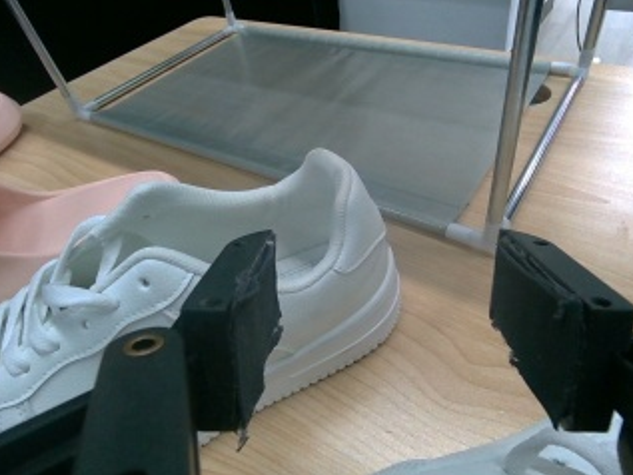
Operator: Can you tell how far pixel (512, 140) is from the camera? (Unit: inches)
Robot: 8.5 inches
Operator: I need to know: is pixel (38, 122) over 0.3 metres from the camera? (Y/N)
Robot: Y
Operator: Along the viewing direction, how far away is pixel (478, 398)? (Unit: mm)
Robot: 213 millimetres
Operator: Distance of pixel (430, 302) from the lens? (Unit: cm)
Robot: 25.7 centimetres
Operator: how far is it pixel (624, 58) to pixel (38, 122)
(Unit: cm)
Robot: 198.3 centimetres
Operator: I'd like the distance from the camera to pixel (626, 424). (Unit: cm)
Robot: 6.4 centimetres
